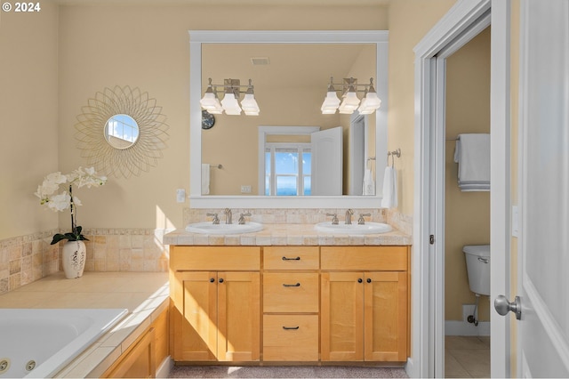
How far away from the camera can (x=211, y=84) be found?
9.33ft

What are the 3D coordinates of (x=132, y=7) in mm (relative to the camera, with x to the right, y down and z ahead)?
(-1184, -1420, 2834)

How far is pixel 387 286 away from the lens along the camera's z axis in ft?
7.66

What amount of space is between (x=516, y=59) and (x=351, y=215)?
1683mm

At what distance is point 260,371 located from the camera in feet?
7.68

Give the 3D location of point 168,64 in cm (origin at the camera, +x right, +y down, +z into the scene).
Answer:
(-91, -98, 285)

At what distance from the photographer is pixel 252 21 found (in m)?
2.87

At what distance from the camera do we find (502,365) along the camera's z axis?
1.33 metres

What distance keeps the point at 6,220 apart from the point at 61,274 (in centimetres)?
63

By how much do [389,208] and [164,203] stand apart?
1.74 metres

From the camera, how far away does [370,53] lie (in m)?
2.88

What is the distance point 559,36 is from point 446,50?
1.58 m

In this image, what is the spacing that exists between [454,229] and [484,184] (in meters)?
0.41

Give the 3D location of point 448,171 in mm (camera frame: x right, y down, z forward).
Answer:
(1263, -140, 2793)

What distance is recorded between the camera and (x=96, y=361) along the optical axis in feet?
4.75

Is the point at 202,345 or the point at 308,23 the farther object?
the point at 308,23

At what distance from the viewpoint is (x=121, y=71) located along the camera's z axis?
9.34 feet

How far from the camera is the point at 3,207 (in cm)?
228

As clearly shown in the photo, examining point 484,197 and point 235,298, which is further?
point 484,197

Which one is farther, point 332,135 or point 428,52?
point 332,135

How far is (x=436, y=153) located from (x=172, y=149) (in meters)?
1.92
